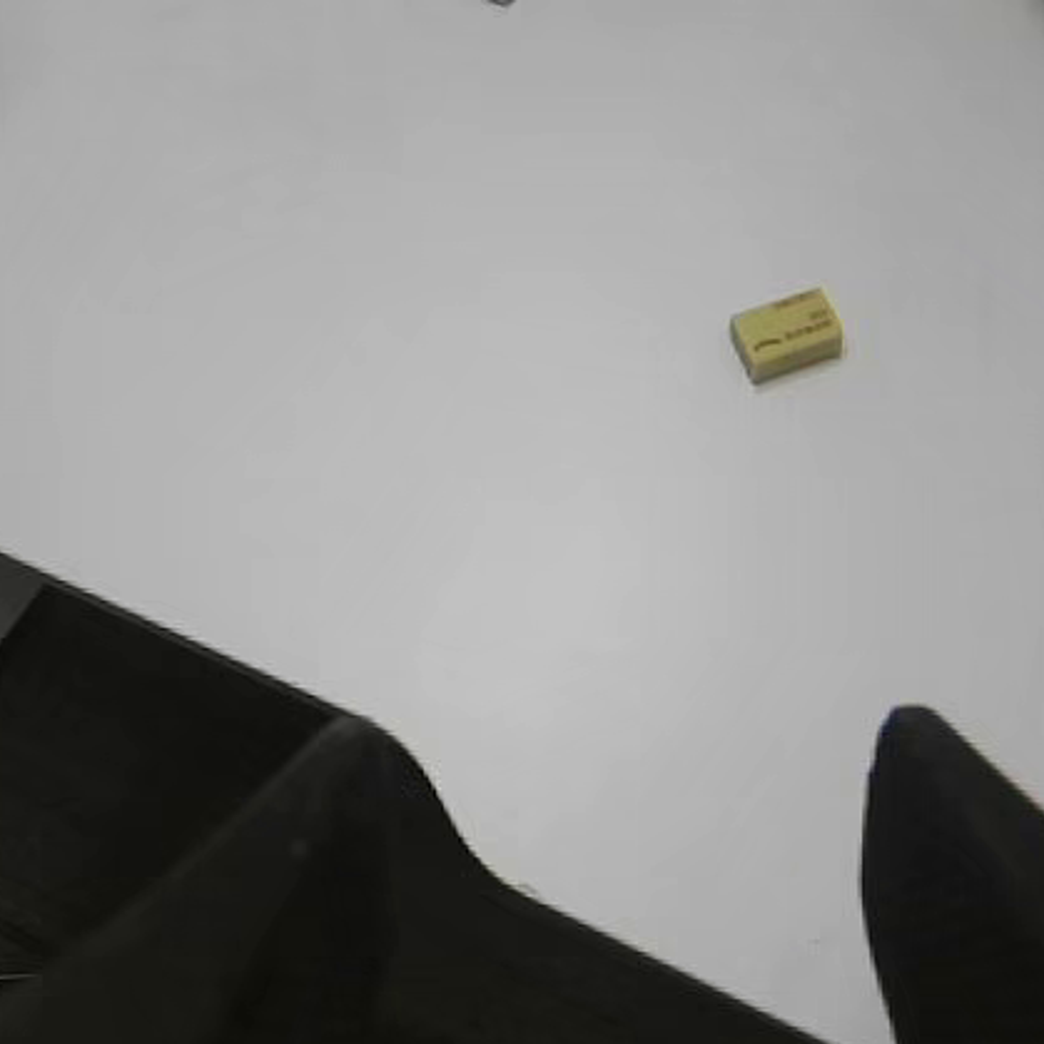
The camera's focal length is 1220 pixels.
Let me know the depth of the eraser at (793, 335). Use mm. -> Maybe 387 mm.
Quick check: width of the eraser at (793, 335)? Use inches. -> Maybe 0.9 in.
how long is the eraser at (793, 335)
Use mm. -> I'd put the eraser at (793, 335) at 33 mm.
